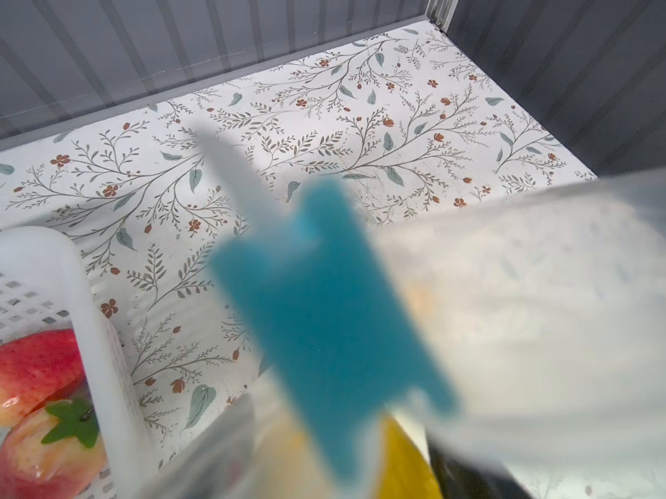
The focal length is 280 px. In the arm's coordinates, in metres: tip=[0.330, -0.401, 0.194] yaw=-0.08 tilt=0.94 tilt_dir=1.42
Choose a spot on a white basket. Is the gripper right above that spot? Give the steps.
White basket: pixel (15, 290)
Where the gripper would land: (318, 407)
Gap right in the image ~ -0.220 m
Gap up in the image ~ 0.072 m
Image right, in the arm's axes = (cos(yaw), sin(yaw)) = (cos(-0.08), sin(-0.08)) = (0.997, -0.080)
Image up, in the arm's axes = (-sin(yaw), cos(yaw)) = (0.080, 0.997)
Move = gap right * image right + gap up * image up = -0.220 * (0.997, -0.080) + 0.072 * (0.080, 0.997) = (-0.214, 0.089) m
New position = tip + move = (0.330, -0.401) + (-0.214, 0.089) = (0.116, -0.312) m
Length of the move = sqrt((-0.214)**2 + 0.089**2) = 0.232 m
Lined up (within 0.02 m)? 0.232 >= 0.02, so no
